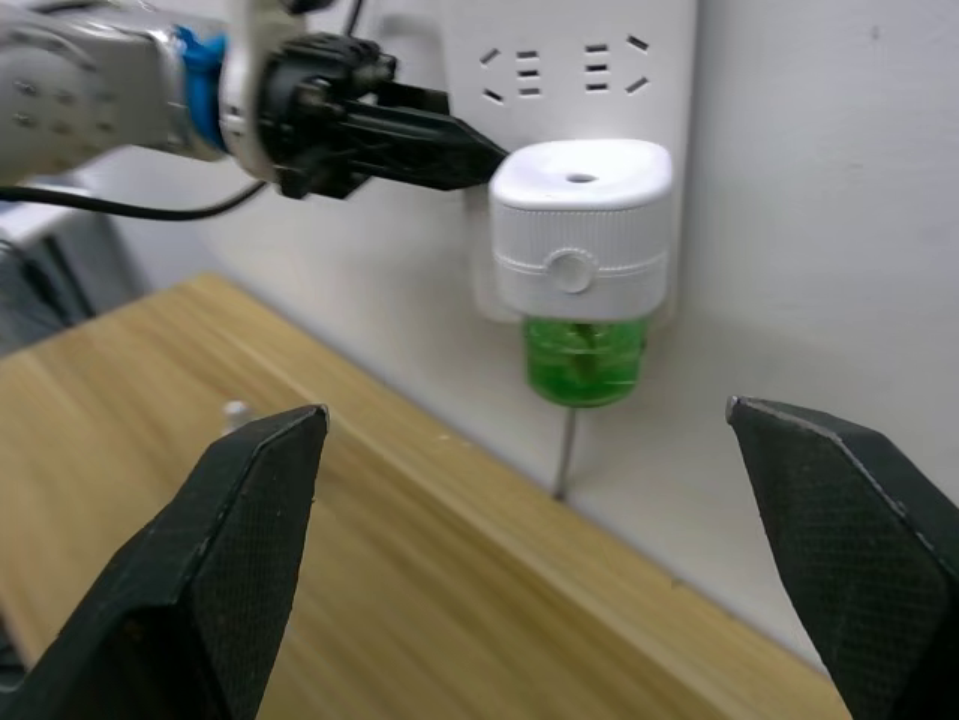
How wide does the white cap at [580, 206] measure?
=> approx. 5.4 cm
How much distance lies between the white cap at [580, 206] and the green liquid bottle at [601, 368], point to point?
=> approx. 6.9 cm
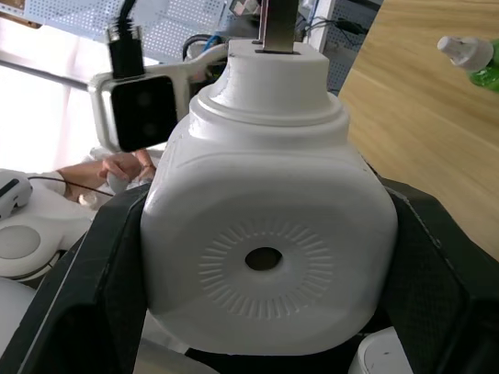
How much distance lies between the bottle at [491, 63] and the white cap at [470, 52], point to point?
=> approx. 2.3 cm
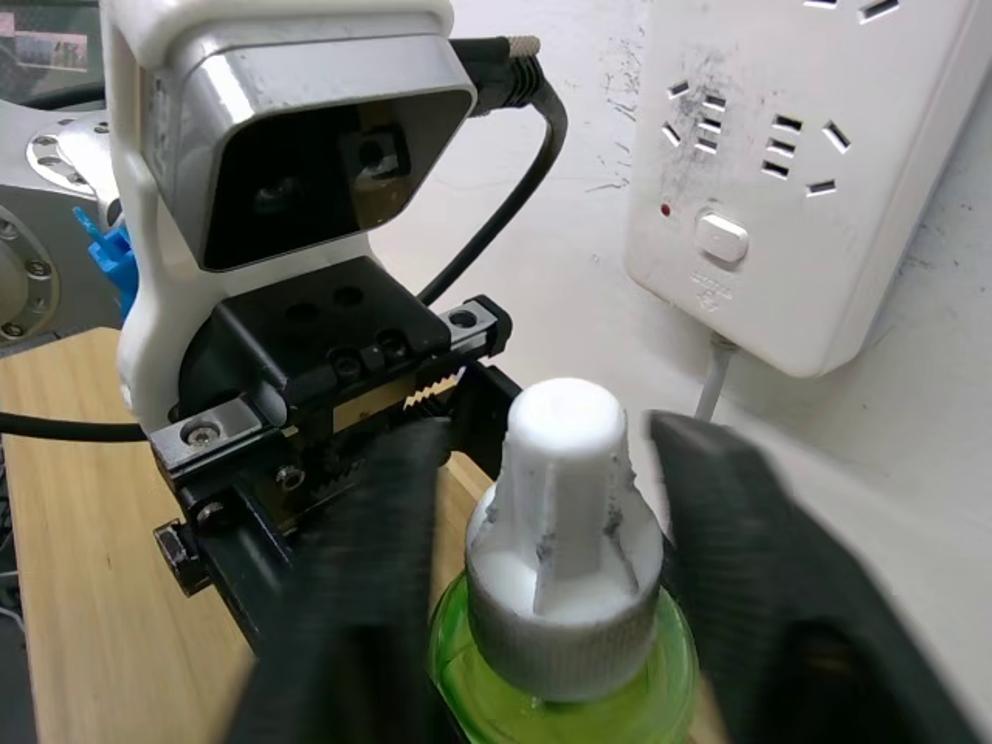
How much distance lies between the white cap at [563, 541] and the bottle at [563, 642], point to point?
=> approx. 1.4 cm
